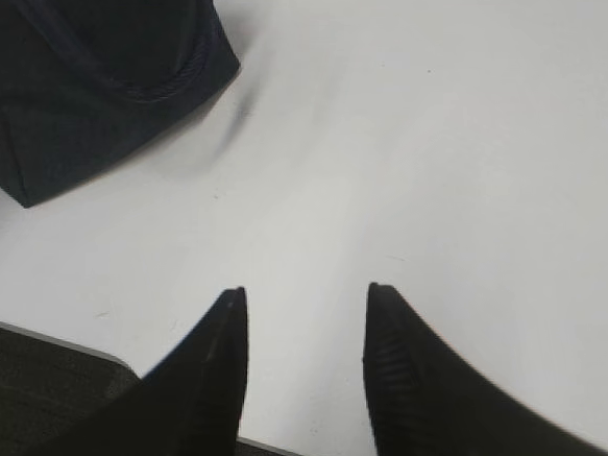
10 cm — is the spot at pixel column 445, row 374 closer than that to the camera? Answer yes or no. yes
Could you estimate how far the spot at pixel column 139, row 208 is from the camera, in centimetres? The camera is 43.2 cm from the spot at pixel column 139, row 208.
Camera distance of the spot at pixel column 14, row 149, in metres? It's roughly 0.392 m from the lens.
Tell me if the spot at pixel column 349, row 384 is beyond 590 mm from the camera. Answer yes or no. no
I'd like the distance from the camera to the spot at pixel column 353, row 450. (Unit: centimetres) The spot at pixel column 353, row 450 sits about 33.2 cm away.
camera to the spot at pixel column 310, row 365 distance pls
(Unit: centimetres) Estimated at 36.2 cm.
